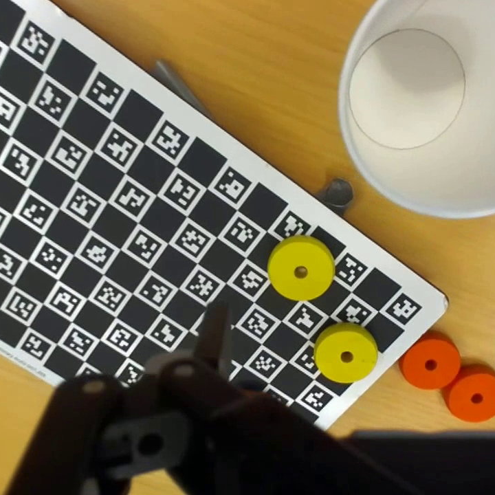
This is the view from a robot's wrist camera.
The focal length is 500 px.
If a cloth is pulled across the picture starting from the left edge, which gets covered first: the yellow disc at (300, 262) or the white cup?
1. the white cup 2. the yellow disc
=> 2.
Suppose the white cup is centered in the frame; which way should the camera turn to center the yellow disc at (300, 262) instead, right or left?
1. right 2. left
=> 2.
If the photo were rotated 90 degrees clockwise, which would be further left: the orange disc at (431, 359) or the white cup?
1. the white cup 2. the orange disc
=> 2.
